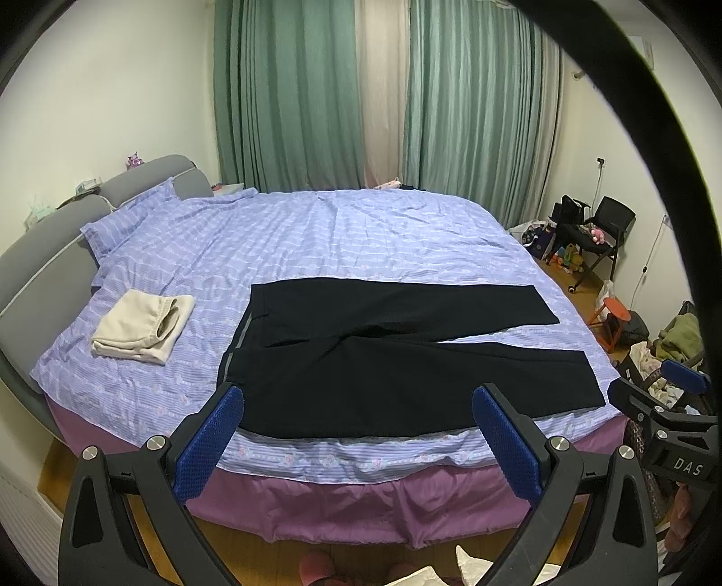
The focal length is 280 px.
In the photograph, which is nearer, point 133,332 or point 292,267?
point 133,332

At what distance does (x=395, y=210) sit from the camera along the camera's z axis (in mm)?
1328

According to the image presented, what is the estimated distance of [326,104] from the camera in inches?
74.78

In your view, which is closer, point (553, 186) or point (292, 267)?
point (292, 267)

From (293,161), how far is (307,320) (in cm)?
212.8

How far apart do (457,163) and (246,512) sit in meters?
2.661

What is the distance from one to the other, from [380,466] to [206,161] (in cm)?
284.6

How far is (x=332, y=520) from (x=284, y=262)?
76.5 cm

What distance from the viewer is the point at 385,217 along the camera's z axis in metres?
1.236

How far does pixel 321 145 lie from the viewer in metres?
2.143

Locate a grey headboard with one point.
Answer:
(41, 262)

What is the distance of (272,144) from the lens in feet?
7.015

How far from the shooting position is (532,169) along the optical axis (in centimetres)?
213.3

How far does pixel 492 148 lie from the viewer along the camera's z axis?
6.661 feet

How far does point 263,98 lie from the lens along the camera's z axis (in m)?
1.838

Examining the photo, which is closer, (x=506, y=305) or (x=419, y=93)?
(x=506, y=305)

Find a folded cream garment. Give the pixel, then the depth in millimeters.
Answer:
(142, 331), 579 millimeters

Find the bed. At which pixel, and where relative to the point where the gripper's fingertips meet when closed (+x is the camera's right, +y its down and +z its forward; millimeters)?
(316, 235), offset (-155, -315, 930)

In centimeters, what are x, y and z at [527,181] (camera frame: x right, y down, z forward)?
(174.6, -127.2, 223.3)

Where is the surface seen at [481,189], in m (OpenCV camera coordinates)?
(1.183, -1.111, 2.271)

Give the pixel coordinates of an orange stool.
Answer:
(616, 309)
